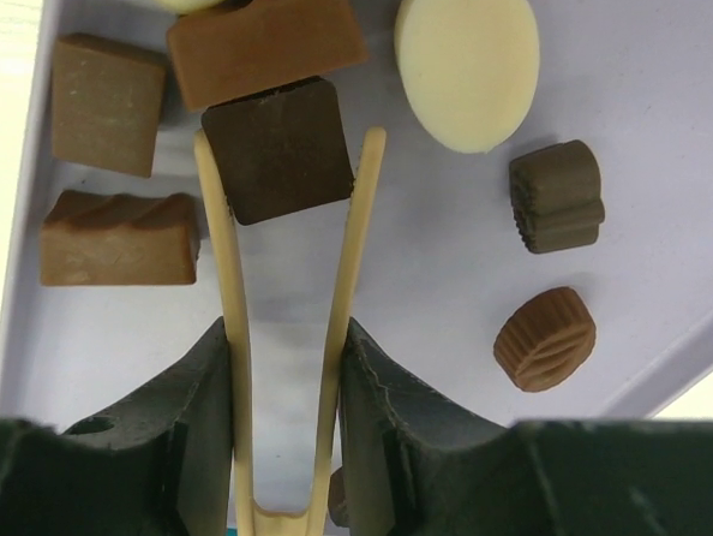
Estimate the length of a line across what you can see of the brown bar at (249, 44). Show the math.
Actual size ≈ 3.4 cm
Opposite edges: (174, 67), (353, 14)
Apparent size = √((353 - 174)² + (67 - 14)²) = 187 px
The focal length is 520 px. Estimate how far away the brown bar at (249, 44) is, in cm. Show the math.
Depth = focal length × actual size / apparent size = 520 × 3.4 / 187 = 9.5 cm
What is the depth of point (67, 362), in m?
0.164
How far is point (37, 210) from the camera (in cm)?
12.3
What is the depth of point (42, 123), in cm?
10.7
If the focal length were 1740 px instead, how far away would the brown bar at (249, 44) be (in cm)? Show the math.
Depth = focal length × actual size / apparent size = 1740 × 3.4 / 187 = 31.6 cm
